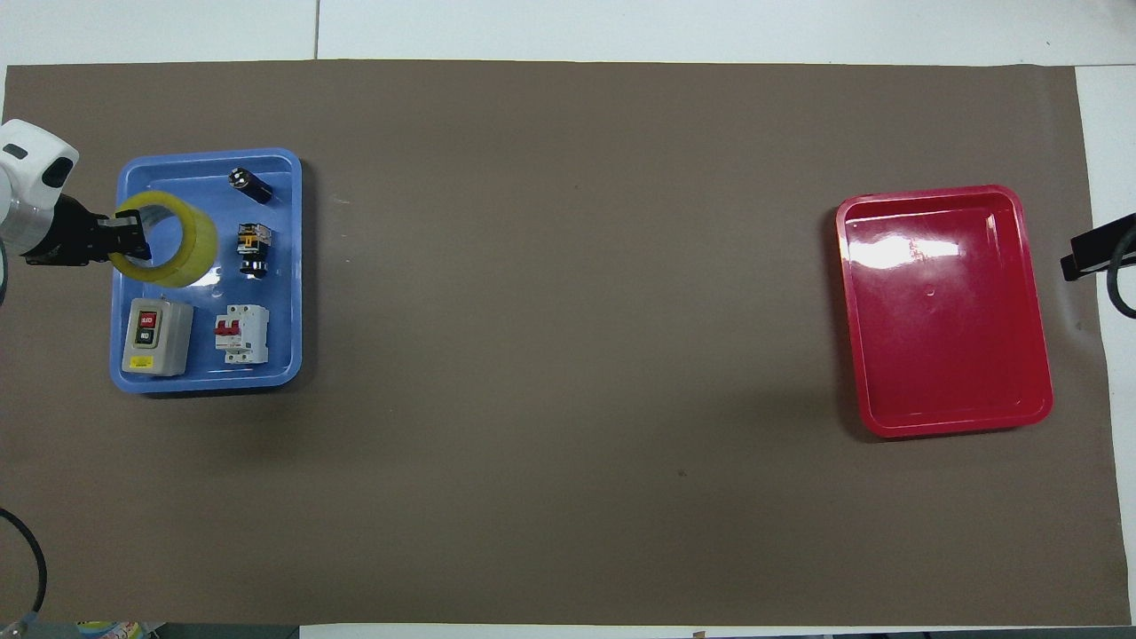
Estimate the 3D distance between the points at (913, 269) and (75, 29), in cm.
128.4
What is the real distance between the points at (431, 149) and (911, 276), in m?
0.706
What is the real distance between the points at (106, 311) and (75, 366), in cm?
9.2
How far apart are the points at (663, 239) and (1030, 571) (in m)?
0.666
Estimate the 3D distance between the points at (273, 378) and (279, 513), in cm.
18.1
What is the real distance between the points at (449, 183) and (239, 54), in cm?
37.5
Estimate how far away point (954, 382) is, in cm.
84.3
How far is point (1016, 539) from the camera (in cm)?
81.9
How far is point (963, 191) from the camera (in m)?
0.850
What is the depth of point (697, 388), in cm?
84.7
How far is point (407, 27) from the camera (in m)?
0.910
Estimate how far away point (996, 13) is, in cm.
91.5
